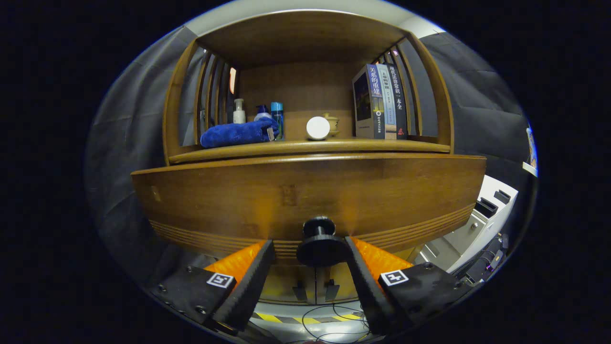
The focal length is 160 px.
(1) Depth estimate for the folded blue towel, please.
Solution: roughly 12.9 inches
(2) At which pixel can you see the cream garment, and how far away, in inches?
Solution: cream garment not visible
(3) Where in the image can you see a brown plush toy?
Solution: no brown plush toy in view
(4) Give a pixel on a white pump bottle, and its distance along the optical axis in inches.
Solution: (239, 112), 19.1 inches
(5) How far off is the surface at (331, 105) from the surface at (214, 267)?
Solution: roughly 25.0 inches
